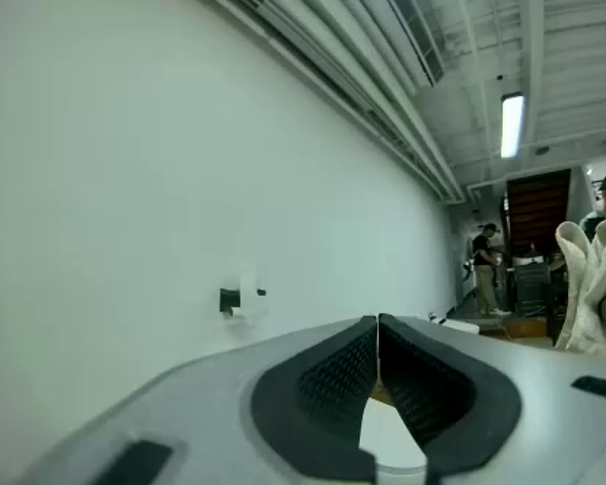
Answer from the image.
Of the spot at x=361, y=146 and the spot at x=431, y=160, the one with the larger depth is the spot at x=431, y=160.
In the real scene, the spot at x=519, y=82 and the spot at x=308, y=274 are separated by 2.5m, point to point.
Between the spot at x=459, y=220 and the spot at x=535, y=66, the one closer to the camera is the spot at x=535, y=66.
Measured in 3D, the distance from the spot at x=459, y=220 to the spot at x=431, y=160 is 2.8m.
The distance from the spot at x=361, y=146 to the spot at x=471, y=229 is 4.0m.
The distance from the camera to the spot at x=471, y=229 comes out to 4.0m.
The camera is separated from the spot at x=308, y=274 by 1.3m.
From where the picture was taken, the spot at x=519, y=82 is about 1.1m away.
